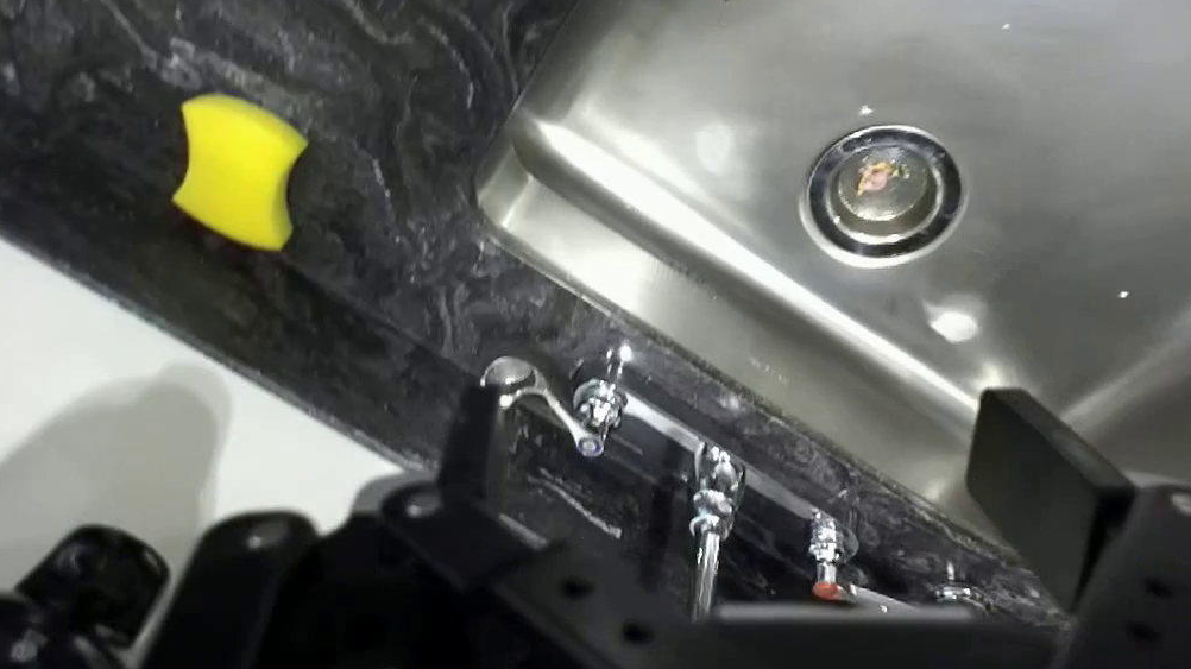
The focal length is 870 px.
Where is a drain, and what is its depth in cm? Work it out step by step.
Pixel: (883, 183)
Opposite edges: (808, 191), (959, 191)
Span in pixels = 959 - 808 = 151 px
Actual span ≈ 10.8 cm
Distance = focal length * actual span / span in pixels = 870 * 10.8 / 151 = 62.2 cm
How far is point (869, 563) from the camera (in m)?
0.69
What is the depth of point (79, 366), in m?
0.51
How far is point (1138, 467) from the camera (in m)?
0.69
